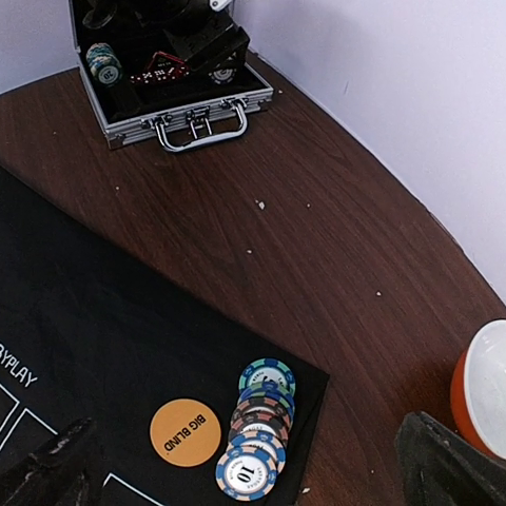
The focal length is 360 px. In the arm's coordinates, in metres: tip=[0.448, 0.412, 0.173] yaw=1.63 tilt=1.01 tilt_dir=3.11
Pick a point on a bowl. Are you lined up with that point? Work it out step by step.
Bowl: at (505, 384)
Going straight down, the gripper lands at: (220, 455)
Offset right in the image ≈ 0.250 m
Offset up in the image ≈ 0.030 m
Image right, in the arm's axes = (cos(yaw), sin(yaw)) = (cos(1.63), sin(1.63)) = (-0.059, 0.998)
Image up, in the arm's axes = (-sin(yaw), cos(yaw)) = (-0.998, -0.059)
Move = offset right × image right + offset up × image up = 0.250 × (-0.059, 0.998) + 0.030 × (-0.998, -0.059) = (-0.045, 0.248) m
New position = tip + move = (0.448, 0.412) + (-0.045, 0.248) = (0.403, 0.660) m
Length of the move = √((-0.045)² + 0.248²) = 0.252 m
Lined up (within 0.02 m)? 0.252 ≥ 0.02, so no
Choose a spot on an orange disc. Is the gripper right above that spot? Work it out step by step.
Orange disc: at (183, 427)
Going straight down, the gripper lands at: (220, 455)
Offset right in the image ≈ -0.024 m
Offset up in the image ≈ 0.019 m
Image right, in the arm's axes = (cos(yaw), sin(yaw)) = (cos(1.63), sin(1.63)) = (-0.059, 0.998)
Image up, in the arm's axes = (-sin(yaw), cos(yaw)) = (-0.998, -0.059)
Move = offset right × image right + offset up × image up = -0.024 × (-0.059, 0.998) + 0.019 × (-0.998, -0.059) = (-0.018, -0.025) m
New position = tip + move = (0.448, 0.412) + (-0.018, -0.025) = (0.430, 0.387) m
Length of the move = √((-0.018)² + (-0.025)²) = 0.031 m
Lined up (within 0.02 m)? 0.031 ≥ 0.02, so no
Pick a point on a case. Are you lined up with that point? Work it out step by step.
Case: at (132, 113)
Going straight down, the gripper lands at: (220, 455)
Offset right in the image ≈ -0.105 m
Offset up in the image ≈ 0.312 m
Image right, in the arm's axes = (cos(yaw), sin(yaw)) = (cos(1.63), sin(1.63)) = (-0.059, 0.998)
Image up, in the arm's axes = (-sin(yaw), cos(yaw)) = (-0.998, -0.059)
Move = offset right × image right + offset up × image up = -0.105 × (-0.059, 0.998) + 0.312 × (-0.998, -0.059) = (-0.305, -0.123) m
New position = tip + move = (0.448, 0.412) + (-0.305, -0.123) = (0.143, 0.289) m
Length of the move = √((-0.305)² + (-0.123)²) = 0.329 m
Lined up (within 0.02 m)? 0.329 ≥ 0.02, so no
